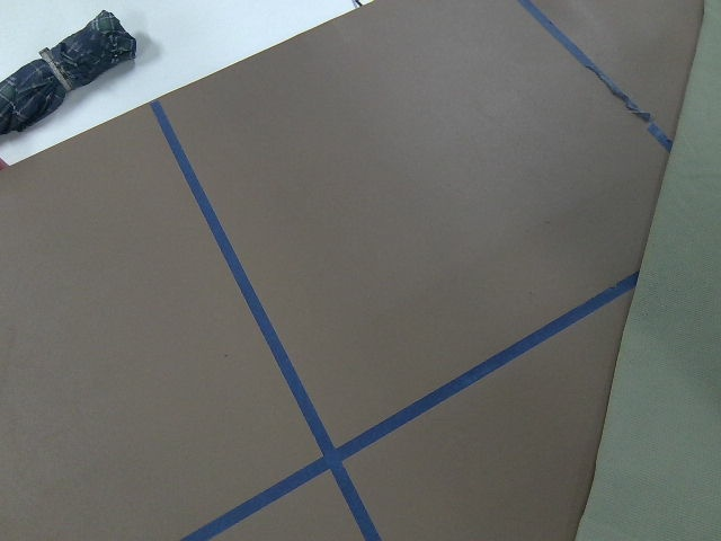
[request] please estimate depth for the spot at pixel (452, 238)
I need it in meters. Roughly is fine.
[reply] Approximately 0.46 m
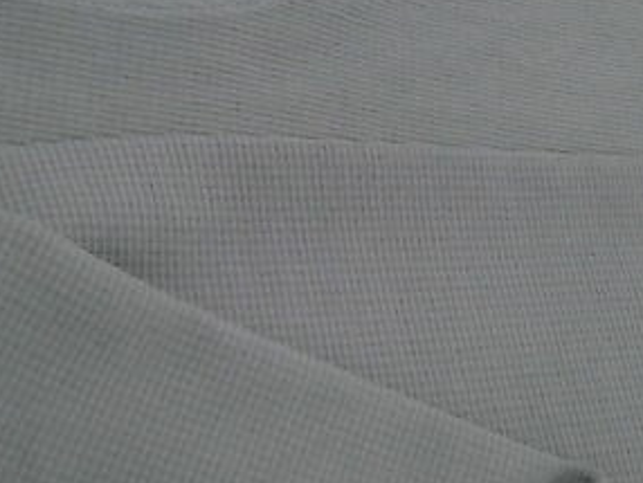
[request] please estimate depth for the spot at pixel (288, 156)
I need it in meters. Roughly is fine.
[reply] Approximately 0.24 m
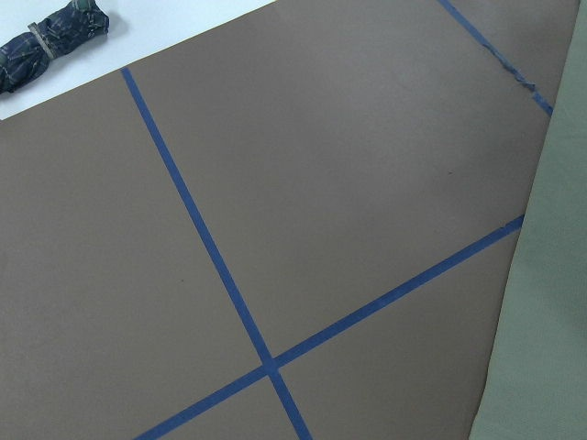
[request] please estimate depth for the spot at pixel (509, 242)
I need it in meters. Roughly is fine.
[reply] Approximately 0.42 m
